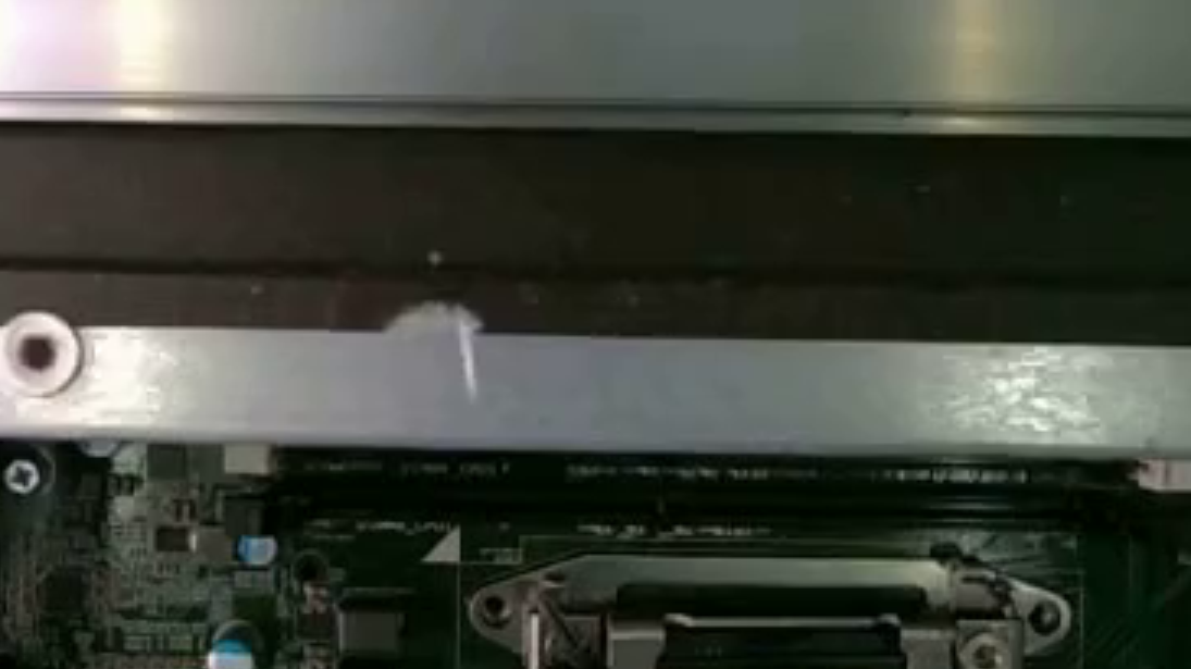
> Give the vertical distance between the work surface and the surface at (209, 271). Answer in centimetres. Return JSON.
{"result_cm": 17.9}
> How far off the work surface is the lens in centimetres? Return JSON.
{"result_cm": 25.3}
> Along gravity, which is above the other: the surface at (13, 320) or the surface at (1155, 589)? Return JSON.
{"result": "surface at (13, 320)"}
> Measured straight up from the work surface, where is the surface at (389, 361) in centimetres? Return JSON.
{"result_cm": 17.9}
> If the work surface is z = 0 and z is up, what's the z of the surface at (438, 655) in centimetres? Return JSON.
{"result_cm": 3.5}
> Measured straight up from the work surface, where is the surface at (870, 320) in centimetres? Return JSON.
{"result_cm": 17.9}
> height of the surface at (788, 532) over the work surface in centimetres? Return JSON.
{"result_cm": 3.4}
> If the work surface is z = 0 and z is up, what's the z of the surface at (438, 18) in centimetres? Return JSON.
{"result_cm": 0.0}
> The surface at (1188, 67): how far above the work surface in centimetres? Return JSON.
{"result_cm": 0.0}
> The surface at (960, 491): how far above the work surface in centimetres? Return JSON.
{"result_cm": 3.5}
